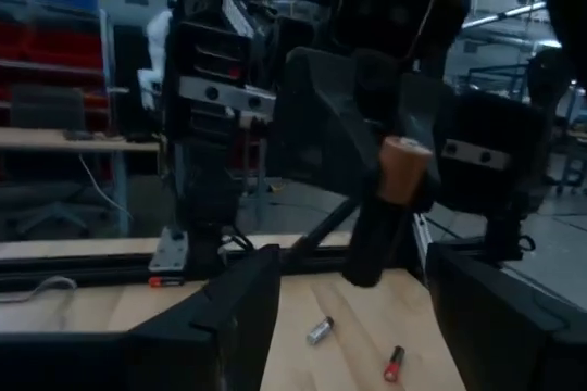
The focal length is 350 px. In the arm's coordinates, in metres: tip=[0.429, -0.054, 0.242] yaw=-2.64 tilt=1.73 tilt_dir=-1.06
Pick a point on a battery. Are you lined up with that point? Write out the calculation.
Battery: pixel (385, 213)
Spot straight below the gripper: (351, 259)
Error right in the image ~ 0.008 m
Error up in the image ~ 0.000 m
Image right, in the arm's axes = (cos(yaw), sin(yaw)) = (cos(-2.64), sin(-2.64)) = (-0.877, -0.481)
Image up, in the arm's axes = (-sin(yaw), cos(yaw)) = (0.481, -0.877)
Move = error right * image right + error up * image up = 0.008 * (-0.877, -0.481) + 0.000 * (0.481, -0.877) = (-0.007, -0.004) m
New position = tip + move = (0.429, -0.054) + (-0.007, -0.004) = (0.422, -0.058) m
Distance to move = sqrt((-0.007)**2 + (-0.004)**2) = 0.008 m
Lined up (within 0.02 m)? 0.008 < 0.02, so yes
